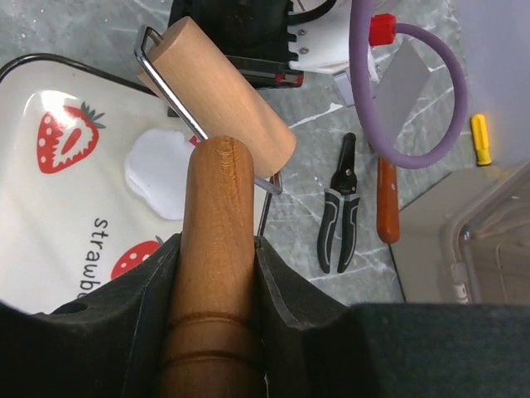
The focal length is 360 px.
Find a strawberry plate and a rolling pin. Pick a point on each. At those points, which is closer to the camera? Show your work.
Strawberry plate: pixel (56, 228), depth ≈ 30.4 cm
Rolling pin: pixel (232, 112), depth ≈ 18.9 cm
Compare the depths: 18.9 < 30.4
Closer to the camera: rolling pin
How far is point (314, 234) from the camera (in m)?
0.440
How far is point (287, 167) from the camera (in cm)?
41.4
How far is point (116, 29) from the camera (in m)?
0.318
